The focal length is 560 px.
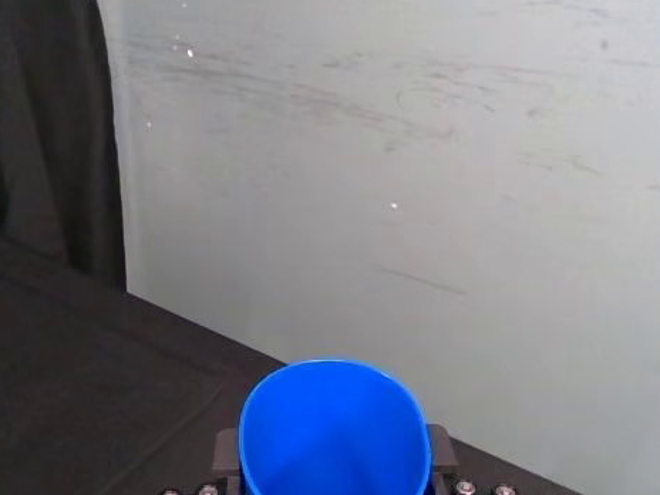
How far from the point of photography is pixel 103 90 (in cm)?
79.5

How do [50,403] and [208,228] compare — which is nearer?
[50,403]

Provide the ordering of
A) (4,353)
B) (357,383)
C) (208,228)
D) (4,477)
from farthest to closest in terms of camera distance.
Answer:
(208,228), (4,353), (4,477), (357,383)

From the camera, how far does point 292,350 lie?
0.856 meters

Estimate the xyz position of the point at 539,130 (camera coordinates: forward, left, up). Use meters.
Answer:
(0.583, -0.210, 0.118)

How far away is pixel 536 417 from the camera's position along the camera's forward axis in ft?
2.277

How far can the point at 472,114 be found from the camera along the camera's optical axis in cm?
60.9

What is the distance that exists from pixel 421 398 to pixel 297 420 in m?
0.618

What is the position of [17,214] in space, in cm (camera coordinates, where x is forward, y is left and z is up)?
(80.7, 46.5, 5.0)

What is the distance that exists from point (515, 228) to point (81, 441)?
1.576ft

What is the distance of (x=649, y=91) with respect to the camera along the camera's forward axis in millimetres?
529

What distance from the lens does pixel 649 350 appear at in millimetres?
603

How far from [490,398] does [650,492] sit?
0.670ft

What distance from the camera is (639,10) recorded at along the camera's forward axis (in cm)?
51.3

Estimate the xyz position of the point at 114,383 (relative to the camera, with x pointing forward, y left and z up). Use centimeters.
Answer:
(42.1, 16.8, -10.6)

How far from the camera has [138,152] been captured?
0.859 metres

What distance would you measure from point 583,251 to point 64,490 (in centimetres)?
52.9

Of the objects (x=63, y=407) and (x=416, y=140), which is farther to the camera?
(x=416, y=140)

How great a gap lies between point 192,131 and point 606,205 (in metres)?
0.534

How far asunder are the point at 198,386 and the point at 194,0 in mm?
520

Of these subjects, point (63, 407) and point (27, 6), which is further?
point (27, 6)

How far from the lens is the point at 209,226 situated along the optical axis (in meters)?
0.843

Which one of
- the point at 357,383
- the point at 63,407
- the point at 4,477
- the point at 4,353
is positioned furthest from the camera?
the point at 4,353
